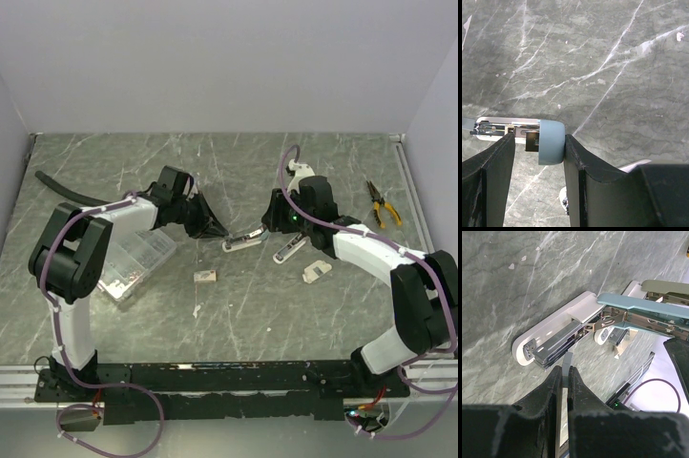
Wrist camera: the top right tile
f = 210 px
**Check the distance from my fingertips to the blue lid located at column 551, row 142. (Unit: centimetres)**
1.1 cm

